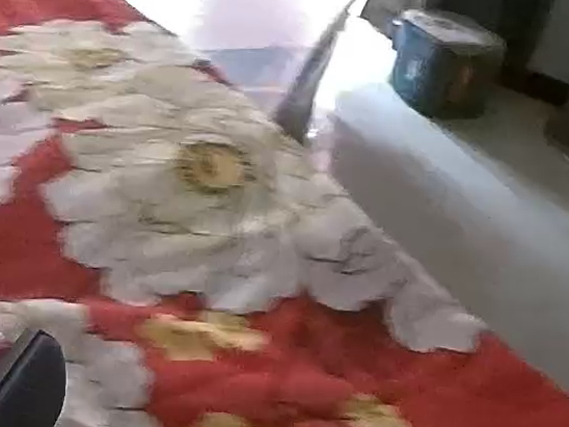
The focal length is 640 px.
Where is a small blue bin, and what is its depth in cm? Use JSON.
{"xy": [440, 62], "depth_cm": 182.8}
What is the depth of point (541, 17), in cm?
207.1
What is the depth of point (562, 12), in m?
2.032
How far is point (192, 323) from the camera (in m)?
0.258
